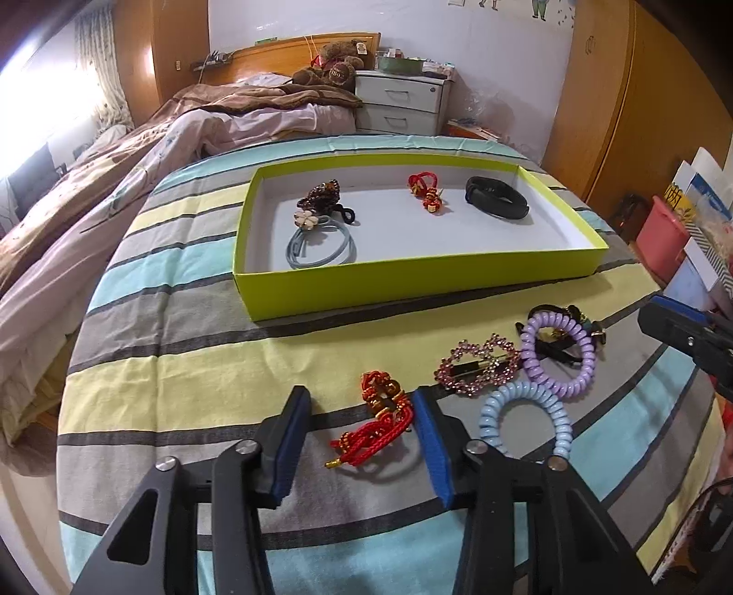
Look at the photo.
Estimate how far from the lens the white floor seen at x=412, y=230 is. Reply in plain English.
Relative to the camera, the white floor seen at x=412, y=230 sits at a depth of 0.199 m.
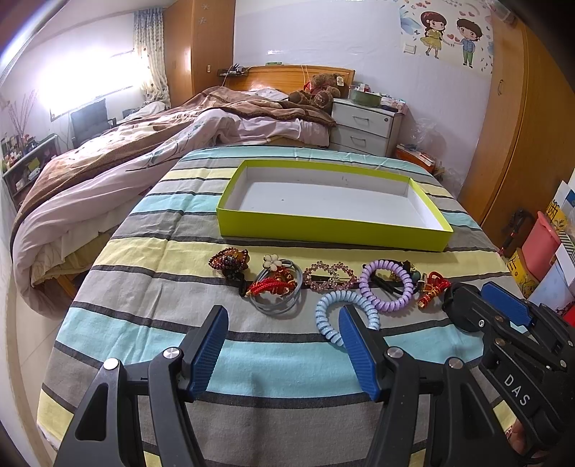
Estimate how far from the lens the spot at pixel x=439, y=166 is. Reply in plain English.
Relative to the camera, the spot at pixel x=439, y=166 sits at a depth of 1.254 m.
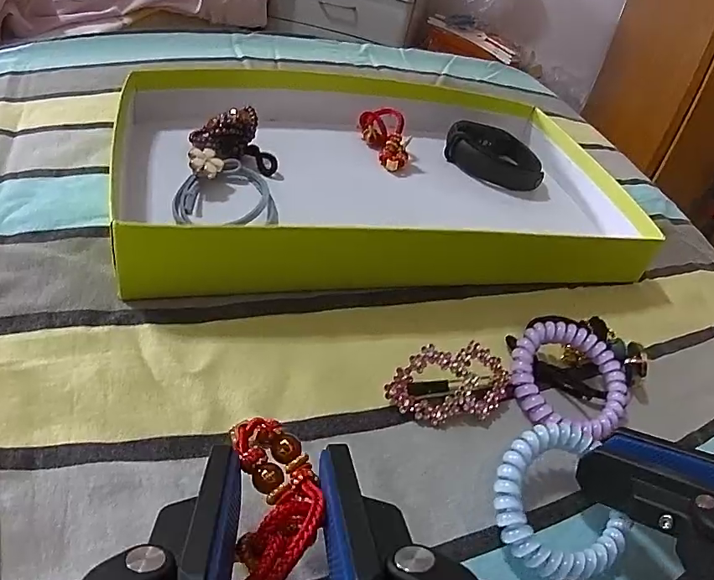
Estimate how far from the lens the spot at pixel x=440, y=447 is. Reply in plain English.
Relative to the camera, the spot at pixel x=440, y=447 sits at a depth of 0.165 m.
